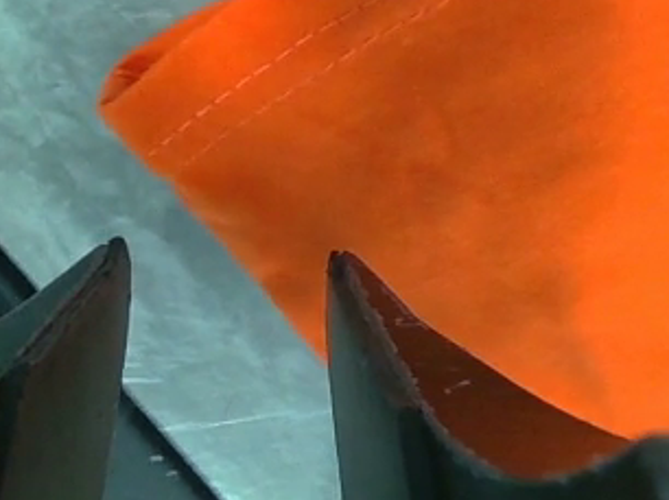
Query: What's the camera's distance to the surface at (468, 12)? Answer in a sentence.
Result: From where the picture was taken, the surface at (468, 12) is about 5 inches away.
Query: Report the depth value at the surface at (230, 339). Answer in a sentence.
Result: The distance from the camera to the surface at (230, 339) is 7 inches.
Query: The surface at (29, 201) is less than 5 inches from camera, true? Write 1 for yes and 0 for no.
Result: 0
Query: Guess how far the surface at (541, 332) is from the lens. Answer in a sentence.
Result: The surface at (541, 332) has a depth from the camera of 6 inches.
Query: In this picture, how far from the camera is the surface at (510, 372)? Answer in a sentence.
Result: The camera sees the surface at (510, 372) at a depth of 7 inches.
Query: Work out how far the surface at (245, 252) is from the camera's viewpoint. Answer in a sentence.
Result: The distance between the lens and the surface at (245, 252) is 6 inches.
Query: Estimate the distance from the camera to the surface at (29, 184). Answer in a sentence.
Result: The depth of the surface at (29, 184) is 6 inches.
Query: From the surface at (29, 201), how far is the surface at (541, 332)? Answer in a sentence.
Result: The 3D distance between the surface at (29, 201) and the surface at (541, 332) comes to 4 inches.
